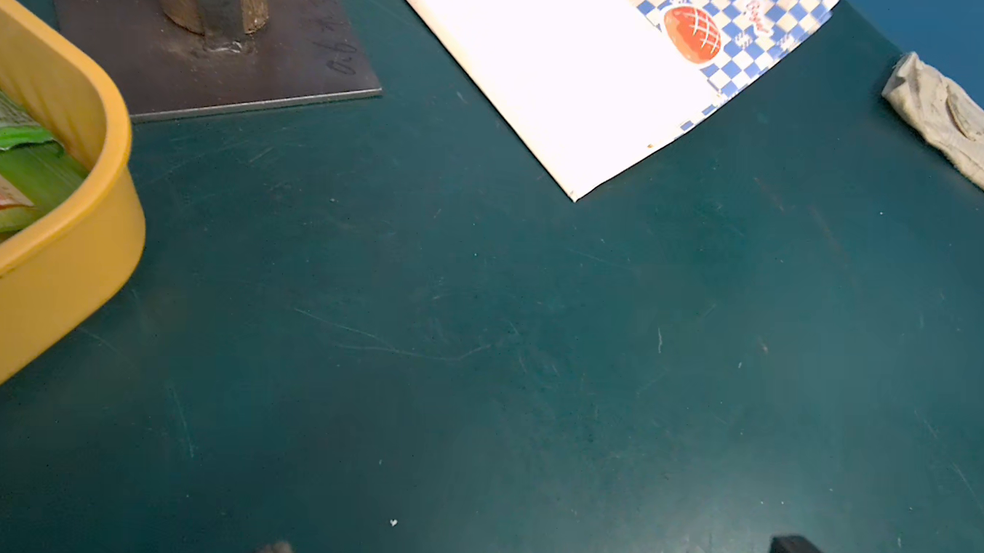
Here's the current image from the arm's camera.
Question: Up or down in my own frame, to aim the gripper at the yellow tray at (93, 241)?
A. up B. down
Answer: A. up

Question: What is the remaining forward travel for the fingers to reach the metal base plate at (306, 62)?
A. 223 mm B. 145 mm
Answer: A. 223 mm

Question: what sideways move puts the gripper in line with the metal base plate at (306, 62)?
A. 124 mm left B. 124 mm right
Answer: A. 124 mm left

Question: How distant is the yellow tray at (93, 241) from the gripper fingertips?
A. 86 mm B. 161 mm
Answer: B. 161 mm

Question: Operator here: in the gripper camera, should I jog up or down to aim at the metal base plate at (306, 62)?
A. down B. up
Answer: B. up

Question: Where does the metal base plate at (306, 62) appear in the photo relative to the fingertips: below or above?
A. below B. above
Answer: B. above

